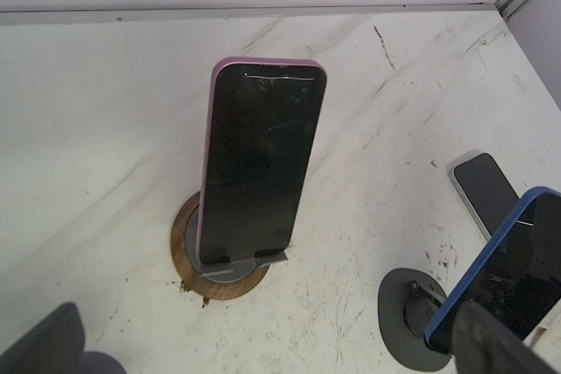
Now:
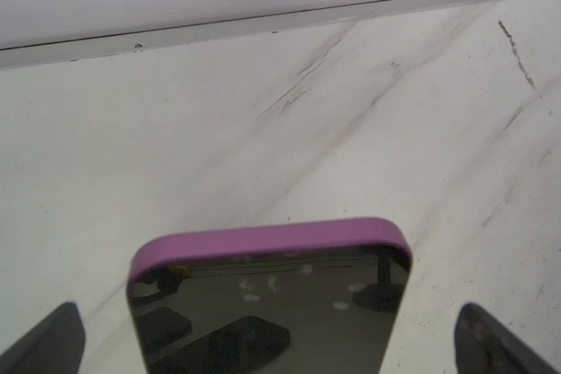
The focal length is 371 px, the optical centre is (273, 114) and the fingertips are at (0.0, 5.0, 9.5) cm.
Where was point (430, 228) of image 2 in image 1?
[331, 149]
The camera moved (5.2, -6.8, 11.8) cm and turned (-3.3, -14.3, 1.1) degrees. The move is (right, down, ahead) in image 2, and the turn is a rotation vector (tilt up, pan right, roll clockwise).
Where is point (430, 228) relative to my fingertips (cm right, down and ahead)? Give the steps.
In image 1: (331, 149)
Lens distortion: small
With the camera's turn undone = (331, 149) rotated by (3.3, 14.3, -1.1) degrees = (432, 127)
Disparity in y = 127 - 228 = -101 px
Pixels from centre = 127 - 114 = 13 px
Depth = (focal length · move down - pixels from centre · move ahead) / disparity = (371 · (-6.8) - 13 · 11.8) / (-101) = (-2522.8 - 153.4) / (-101) = -2676.2 / (-101) = 26.5 cm
Right of the camera ≈ 11.2 cm
Down from the camera ≈ 7.6 cm
From the fingertips = (right, down, depth) - fingertips = (11.2, 7.6, 26.5) - (0.0, 5.0, 9.5) = (11.2, 2.6, 17.0) cm
If I closed now, would that point be between the fingertips? no
